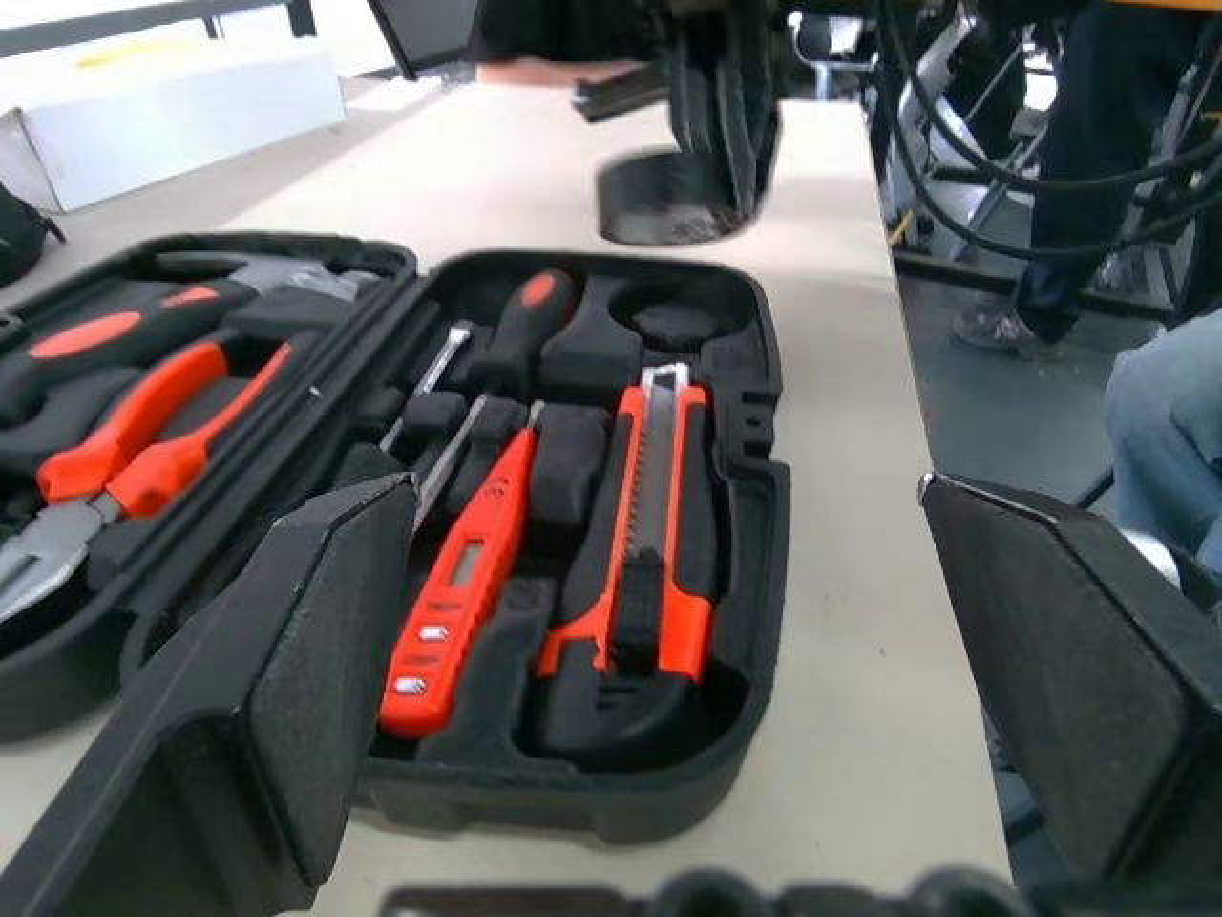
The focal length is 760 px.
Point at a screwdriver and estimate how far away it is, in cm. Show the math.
Location: (468, 574)
Opposite edges: (438, 556), (503, 583)
Span in pixels = √((503 - 438)² + (583 - 556)²) = 70 px
Physical span ≈ 1.8 cm
Depth = focal length · physical span / span in pixels = 760 · 1.8 / 70 = 19.5 cm
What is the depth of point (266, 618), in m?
0.065
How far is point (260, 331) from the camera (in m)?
0.288
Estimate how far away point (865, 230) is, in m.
0.433
